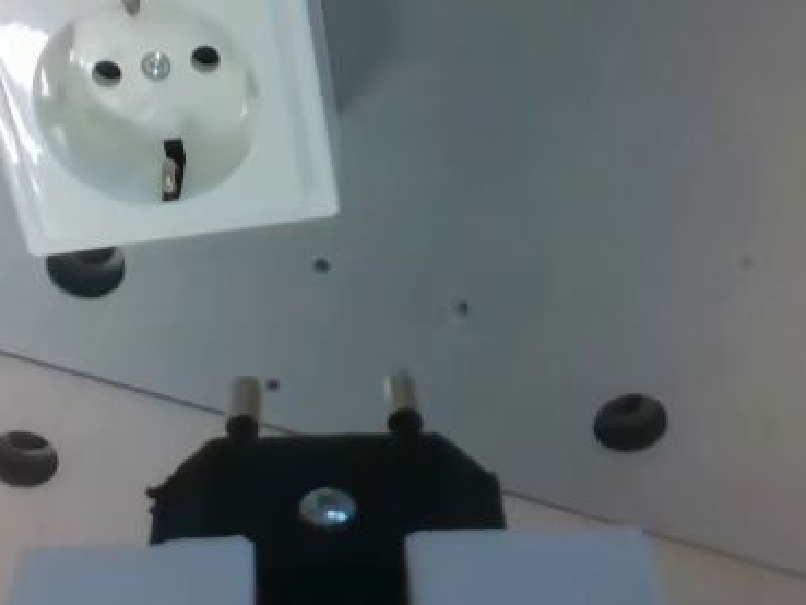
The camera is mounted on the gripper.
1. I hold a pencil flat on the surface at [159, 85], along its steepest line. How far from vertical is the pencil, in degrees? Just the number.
88
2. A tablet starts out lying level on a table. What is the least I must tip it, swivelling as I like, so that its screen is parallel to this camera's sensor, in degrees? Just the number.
33
